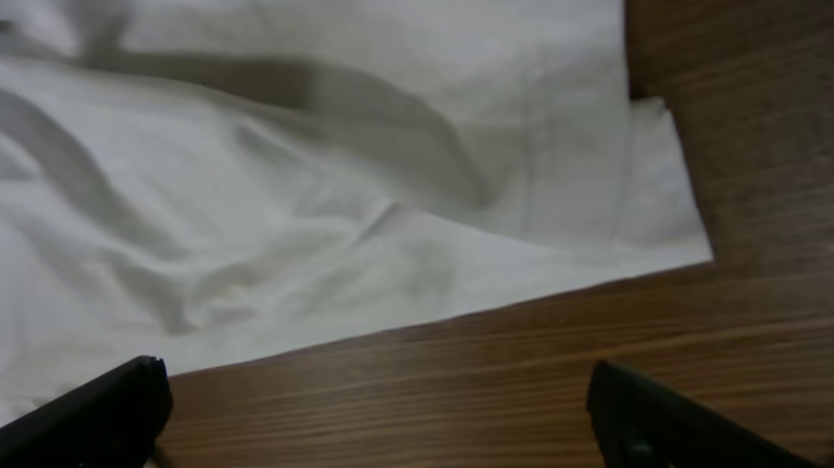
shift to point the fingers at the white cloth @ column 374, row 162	Left by 0.1 inches, up by 0.8 inches.
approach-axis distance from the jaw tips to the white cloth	3.2 inches.
